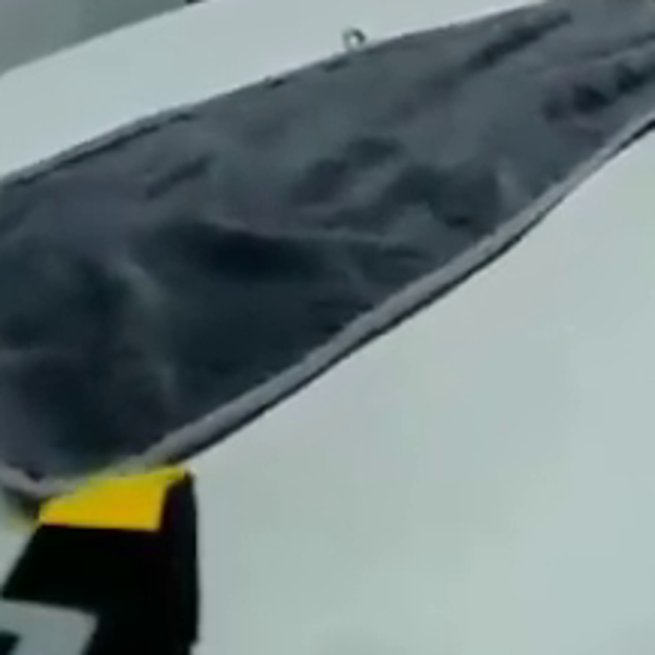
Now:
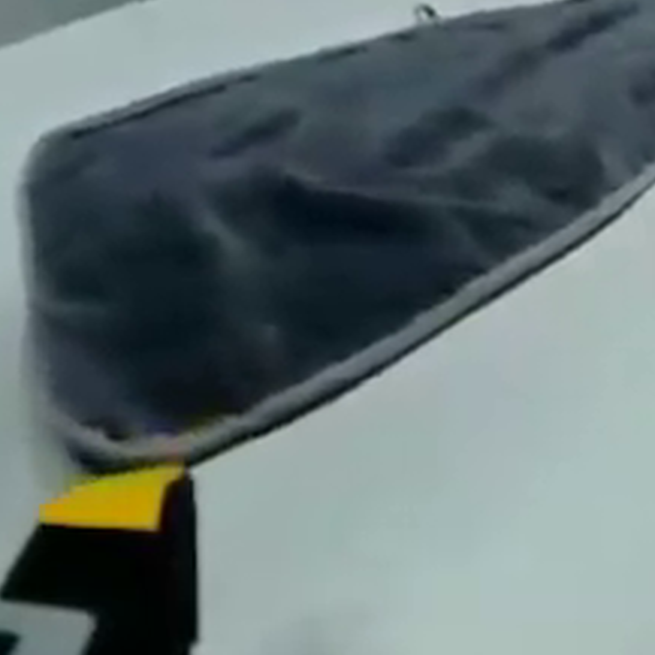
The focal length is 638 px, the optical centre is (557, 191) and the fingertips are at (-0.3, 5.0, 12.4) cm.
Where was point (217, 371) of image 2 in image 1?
[125, 412]
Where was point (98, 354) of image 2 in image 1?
[24, 399]
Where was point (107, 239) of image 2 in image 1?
[39, 287]
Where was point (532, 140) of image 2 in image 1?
[438, 167]
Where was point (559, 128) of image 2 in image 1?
[467, 152]
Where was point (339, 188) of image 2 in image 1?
[246, 227]
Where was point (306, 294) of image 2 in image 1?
[211, 334]
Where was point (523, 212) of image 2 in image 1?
[414, 244]
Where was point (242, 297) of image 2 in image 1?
[153, 339]
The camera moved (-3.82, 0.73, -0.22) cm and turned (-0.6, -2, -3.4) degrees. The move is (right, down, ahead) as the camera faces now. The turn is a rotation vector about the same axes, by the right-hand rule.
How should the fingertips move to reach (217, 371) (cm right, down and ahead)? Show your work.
Same point in image 1: (125, 412)
Lens distortion: too large to triangulate
Depth ≈ 19.5 cm
Right of the camera ≈ -11.9 cm
Down from the camera ≈ 6.4 cm
Offset = (right, down, depth) − fingertips = (-11.9, 6.4, 19.5) − (-0.3, 5.0, 12.4) = (-11.6, 1.4, 7.1) cm
Would the fingertips close on that exact spot? no
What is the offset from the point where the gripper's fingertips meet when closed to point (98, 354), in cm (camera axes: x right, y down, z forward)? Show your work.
Same point in image 1: (24, 399)
Lens distortion: too large to triangulate
Depth ≈ 19.0 cm
Right of the camera ≈ -17.4 cm
Down from the camera ≈ 6.2 cm
Offset = (right, down, depth) − fingertips = (-17.4, 6.2, 19.0) − (-0.3, 5.0, 12.4) = (-17.1, 1.2, 6.6) cm
Would the fingertips close on that exact spot? no
